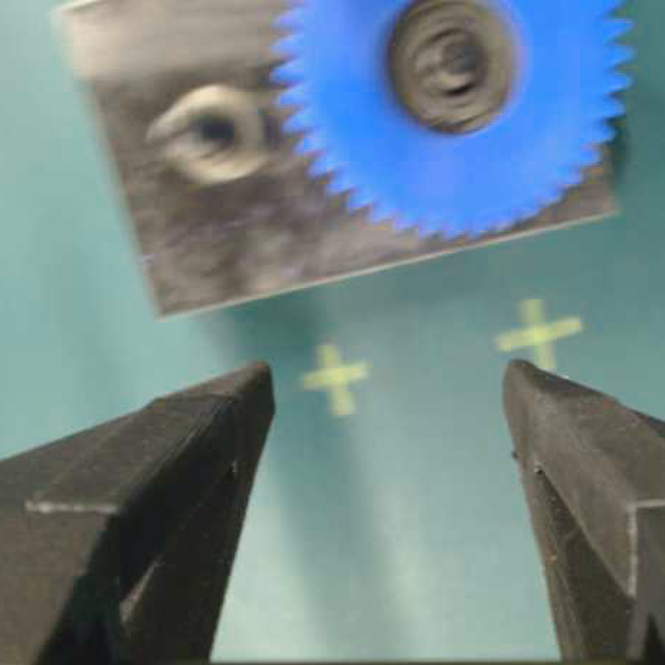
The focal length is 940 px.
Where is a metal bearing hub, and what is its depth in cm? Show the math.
Location: (451, 46)
Endpoints: (389, 66), (517, 66)
Size in pixels = 517 - 389 = 128 px
Real size: about 3.1 cm
Distance = focal length * real size / size in pixels = 940 * 3.1 / 128 = 22.8 cm
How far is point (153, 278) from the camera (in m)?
0.299
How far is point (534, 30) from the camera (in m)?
0.225
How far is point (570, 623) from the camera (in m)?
0.119
